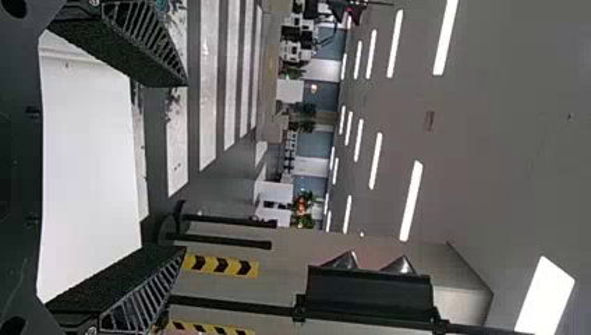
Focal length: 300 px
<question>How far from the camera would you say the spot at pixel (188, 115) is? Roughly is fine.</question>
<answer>about 275 cm</answer>
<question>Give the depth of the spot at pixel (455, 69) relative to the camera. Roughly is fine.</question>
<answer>about 341 cm</answer>
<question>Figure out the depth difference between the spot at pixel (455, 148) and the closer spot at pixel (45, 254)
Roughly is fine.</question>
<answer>about 285 cm</answer>
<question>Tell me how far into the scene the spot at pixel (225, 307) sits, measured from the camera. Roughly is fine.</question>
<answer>about 165 cm</answer>
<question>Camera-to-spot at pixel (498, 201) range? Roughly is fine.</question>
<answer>about 245 cm</answer>
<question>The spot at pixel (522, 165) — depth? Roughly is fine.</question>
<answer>about 222 cm</answer>
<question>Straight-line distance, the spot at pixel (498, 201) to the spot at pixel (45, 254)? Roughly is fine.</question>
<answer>about 286 cm</answer>
